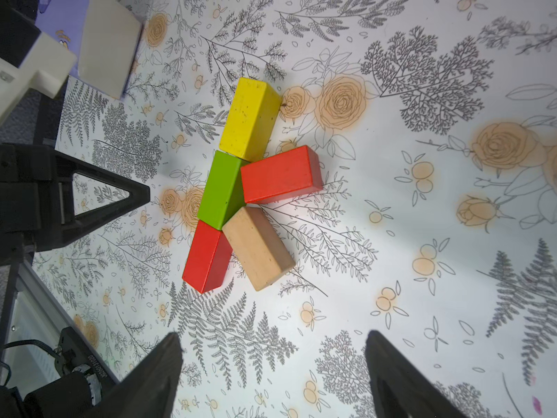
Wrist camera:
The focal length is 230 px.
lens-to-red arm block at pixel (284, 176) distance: 7.0 inches
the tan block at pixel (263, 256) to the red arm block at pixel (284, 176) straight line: 2.4 inches
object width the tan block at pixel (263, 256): 1.5 inches
